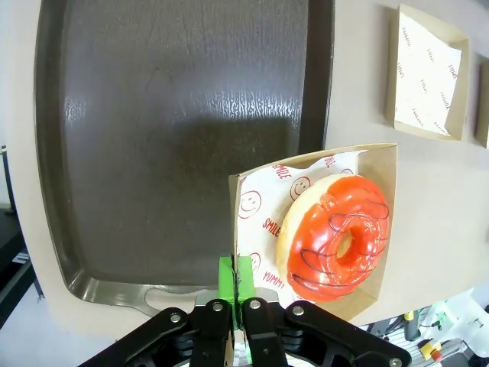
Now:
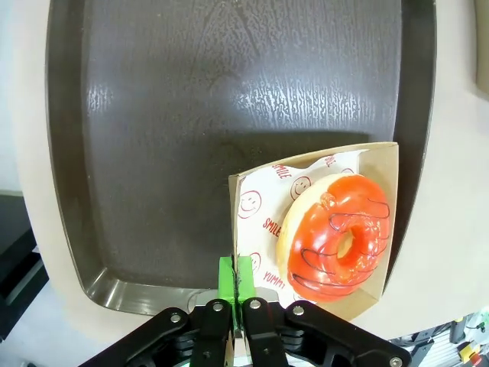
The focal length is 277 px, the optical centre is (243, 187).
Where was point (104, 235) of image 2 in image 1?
[81, 242]
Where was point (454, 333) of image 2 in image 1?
[408, 332]
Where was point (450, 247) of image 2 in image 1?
hidden
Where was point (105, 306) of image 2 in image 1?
[83, 299]
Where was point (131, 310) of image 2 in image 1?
[102, 300]
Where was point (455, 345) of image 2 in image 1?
[414, 343]
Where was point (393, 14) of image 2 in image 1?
[299, 67]
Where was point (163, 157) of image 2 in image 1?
[122, 185]
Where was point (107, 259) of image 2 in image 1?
[83, 261]
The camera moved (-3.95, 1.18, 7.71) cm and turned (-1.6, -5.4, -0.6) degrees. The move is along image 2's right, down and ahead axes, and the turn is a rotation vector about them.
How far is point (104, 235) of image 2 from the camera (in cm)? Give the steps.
In image 1: (81, 242)
Lens distortion: too large to triangulate
Depth by eye ≈ 22.6 cm
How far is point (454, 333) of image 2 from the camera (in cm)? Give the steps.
In image 1: (408, 332)
Lens distortion: too large to triangulate
Depth by eye ≈ 50.6 cm
